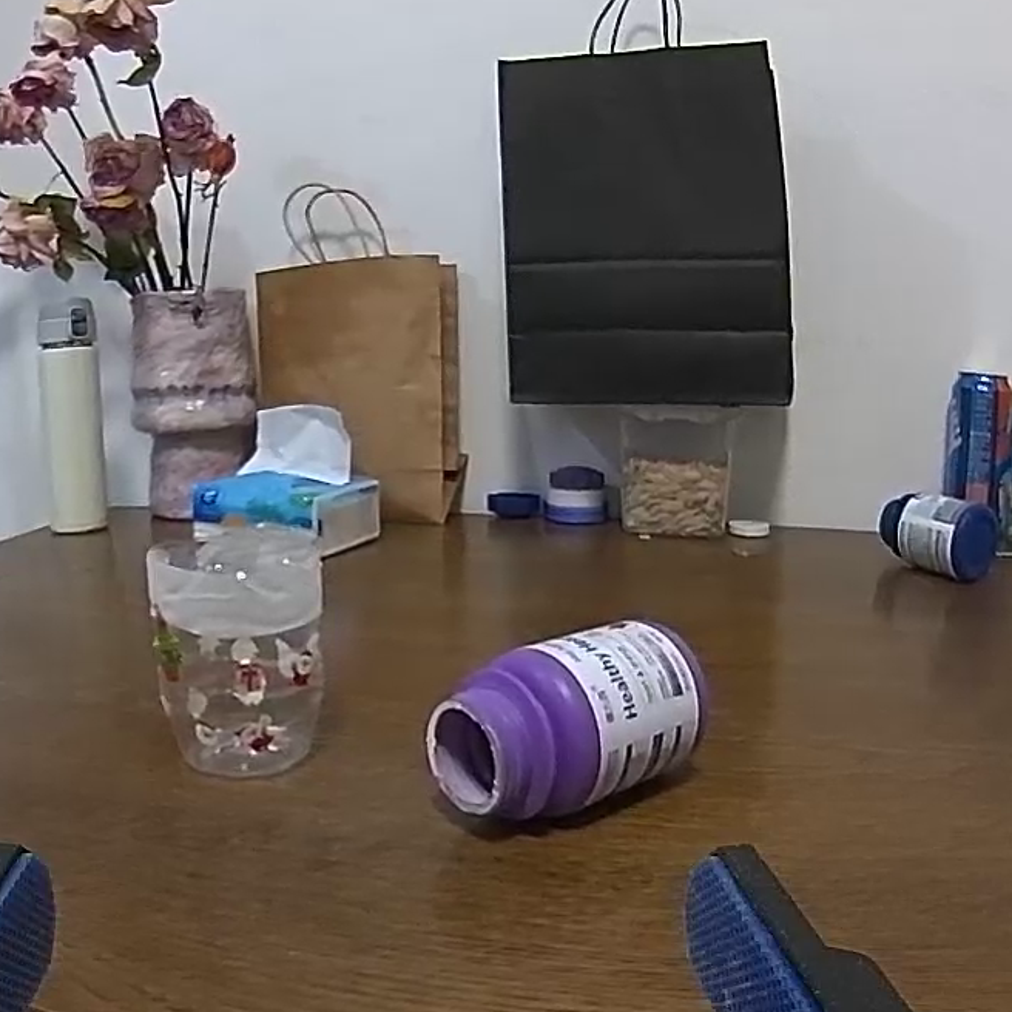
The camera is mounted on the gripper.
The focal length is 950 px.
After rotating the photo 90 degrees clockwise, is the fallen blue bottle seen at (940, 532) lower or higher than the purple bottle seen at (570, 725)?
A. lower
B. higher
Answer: A. lower
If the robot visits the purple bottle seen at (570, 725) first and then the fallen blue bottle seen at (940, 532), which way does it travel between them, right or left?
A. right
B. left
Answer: A. right
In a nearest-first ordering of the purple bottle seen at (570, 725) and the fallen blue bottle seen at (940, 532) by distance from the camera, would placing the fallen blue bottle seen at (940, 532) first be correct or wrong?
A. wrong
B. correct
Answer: A. wrong
